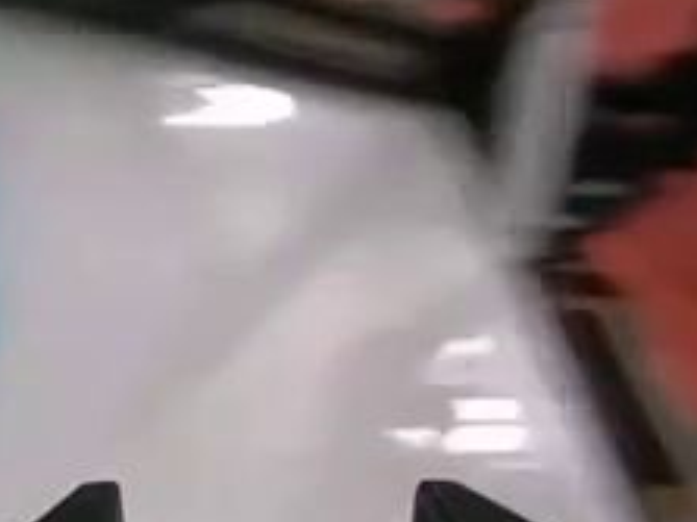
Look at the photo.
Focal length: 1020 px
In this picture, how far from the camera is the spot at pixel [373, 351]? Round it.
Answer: ~50 centimetres.
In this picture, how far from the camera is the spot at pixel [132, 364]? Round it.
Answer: ~41 centimetres.
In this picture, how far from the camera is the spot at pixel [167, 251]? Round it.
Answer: ~46 centimetres.
